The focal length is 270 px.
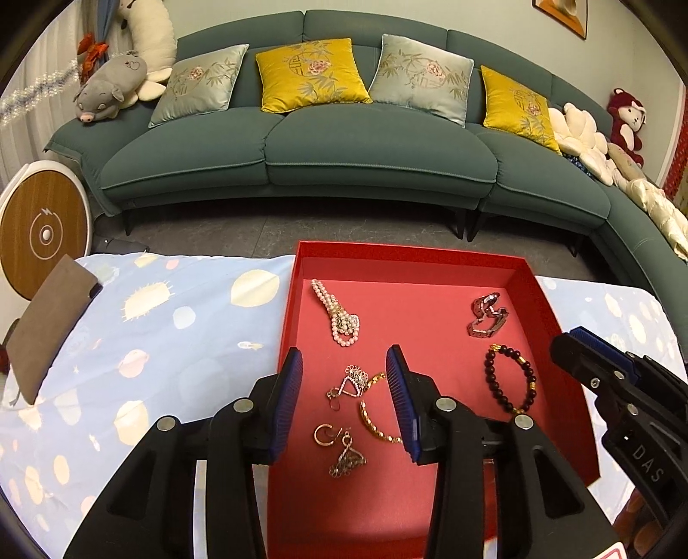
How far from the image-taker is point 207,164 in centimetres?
64.6

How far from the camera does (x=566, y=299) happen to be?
0.893 feet

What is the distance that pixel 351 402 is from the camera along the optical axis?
0.190 meters

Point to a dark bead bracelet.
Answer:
(510, 381)

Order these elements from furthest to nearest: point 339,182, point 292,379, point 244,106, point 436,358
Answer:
point 244,106 > point 339,182 > point 436,358 > point 292,379

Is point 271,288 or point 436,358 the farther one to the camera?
point 271,288

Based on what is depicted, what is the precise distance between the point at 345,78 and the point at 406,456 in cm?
113.0

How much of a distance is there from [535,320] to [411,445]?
0.230 meters

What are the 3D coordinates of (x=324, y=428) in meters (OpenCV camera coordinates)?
(-0.015, 0.101, 0.174)

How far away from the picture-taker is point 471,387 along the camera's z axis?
7.89 inches

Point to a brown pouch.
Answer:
(47, 331)

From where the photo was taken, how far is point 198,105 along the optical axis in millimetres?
761

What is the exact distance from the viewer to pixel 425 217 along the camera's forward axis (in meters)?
1.033

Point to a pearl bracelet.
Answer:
(338,316)

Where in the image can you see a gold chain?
(368, 422)

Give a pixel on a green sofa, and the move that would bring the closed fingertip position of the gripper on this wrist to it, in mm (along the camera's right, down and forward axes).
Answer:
[344,146], offset (-2, -421, 522)

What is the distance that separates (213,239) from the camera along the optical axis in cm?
89.4

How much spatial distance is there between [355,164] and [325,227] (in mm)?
326

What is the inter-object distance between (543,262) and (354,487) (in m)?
1.190

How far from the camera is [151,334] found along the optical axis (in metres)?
0.210

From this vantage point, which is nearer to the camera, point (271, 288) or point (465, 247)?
point (271, 288)

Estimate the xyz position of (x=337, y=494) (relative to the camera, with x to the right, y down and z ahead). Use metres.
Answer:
(-0.005, 0.140, 0.142)

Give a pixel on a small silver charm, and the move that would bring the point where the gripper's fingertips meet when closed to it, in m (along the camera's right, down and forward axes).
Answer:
(355, 381), offset (0.008, 0.037, 0.070)
